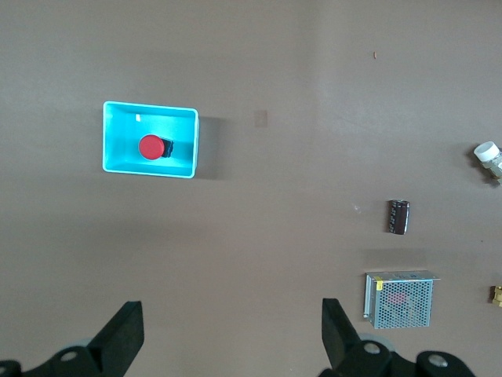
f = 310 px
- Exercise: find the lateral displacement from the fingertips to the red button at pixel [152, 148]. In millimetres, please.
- left by 146 millimetres
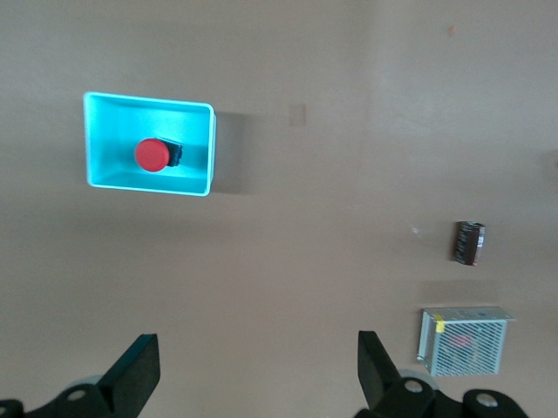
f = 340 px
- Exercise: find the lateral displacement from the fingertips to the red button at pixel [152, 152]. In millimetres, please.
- left by 138 millimetres
